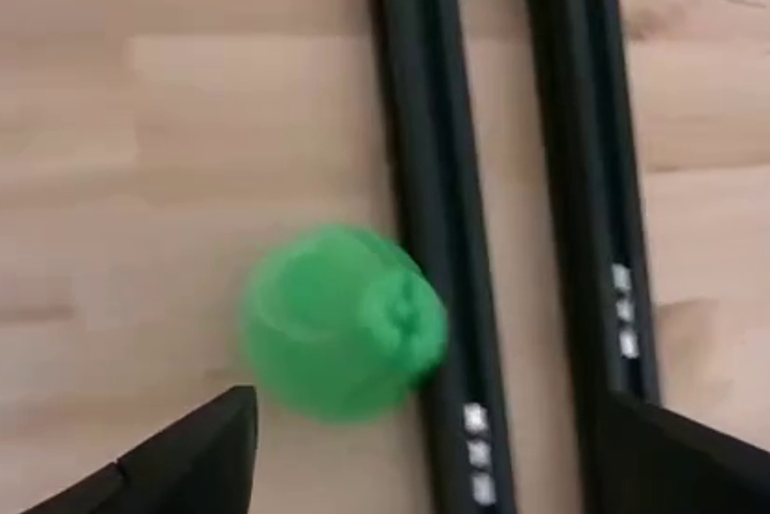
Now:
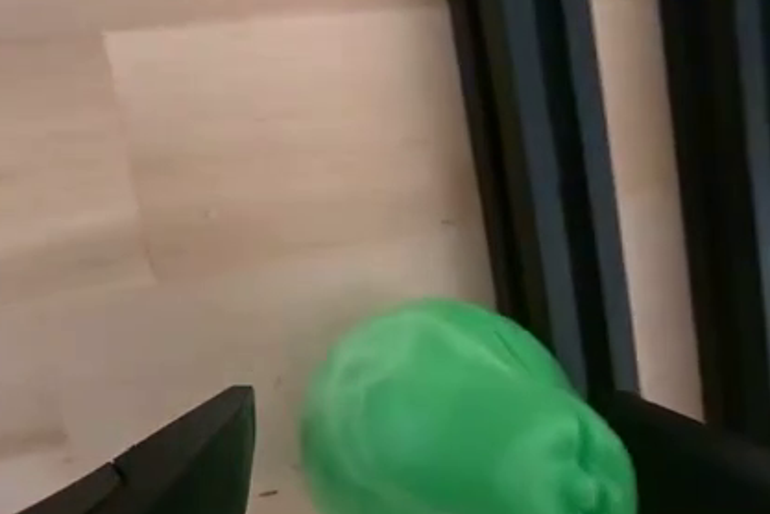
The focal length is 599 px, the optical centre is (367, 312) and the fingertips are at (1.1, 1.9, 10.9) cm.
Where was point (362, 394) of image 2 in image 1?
[282, 269]
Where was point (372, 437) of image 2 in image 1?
[283, 292]
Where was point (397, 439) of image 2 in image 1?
[300, 293]
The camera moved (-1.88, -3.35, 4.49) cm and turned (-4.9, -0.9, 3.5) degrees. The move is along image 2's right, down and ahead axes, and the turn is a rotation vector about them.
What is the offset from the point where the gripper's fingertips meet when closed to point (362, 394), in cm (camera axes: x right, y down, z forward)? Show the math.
Same point in image 1: (282, 269)
Lens distortion: small
With the camera's turn undone = (282, 269) rotated by (4.9, 0.9, -3.5) degrees = (287, 222)
Disparity in y = 222 - 394 = -172 px
Pixels from centre = 222 - 312 = -90 px
Depth = (focal length * move down - pixels from centre * move ahead) / disparity = (599 * (-3.35) - (-90) * 4.49) / (-172) = (-2006.65 - (-404.1)) / (-172) = -1602.55 / (-172) = 9.3 cm
Right of the camera = (x - centre x) * depth / focal length = (362 - 367) * 9.3 / 599 = -0.1 cm
Down from the camera = (y - centre y) * depth / focal length = (394 - 312) * 9.3 / 599 = 1.3 cm
Offset = (right, down, depth) - fingertips = (-0.1, 1.3, 9.3) - (1.1, 1.9, 10.9) = (-1.2, -0.6, -1.6) cm
Between the fingers? maybe
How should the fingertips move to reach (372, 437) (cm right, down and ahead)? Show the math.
Same point in image 1: (283, 292)
Lens distortion: small
With the camera's turn undone = (283, 292) rotated by (4.9, 0.9, -3.5) degrees = (289, 245)
Disparity in y = 245 - 437 = -192 px
Pixels from centre = 245 - 312 = -67 px
Depth = (focal length * move down - pixels from centre * move ahead) / disparity = (599 * (-3.35) - (-67) * 4.49) / (-192) = (-2006.65 - (-300.83)) / (-192) = -1705.82 / (-192) = 8.9 cm
Right of the camera = (x - centre x) * depth / focal length = (372 - 367) * 8.9 / 599 = 0.1 cm
Down from the camera = (y - centre y) * depth / focal length = (437 - 312) * 8.9 / 599 = 1.9 cm
Offset = (right, down, depth) - fingertips = (0.1, 1.9, 8.9) - (1.1, 1.9, 10.9) = (-1.0, 0.0, -2.0) cm
Between the fingers? yes
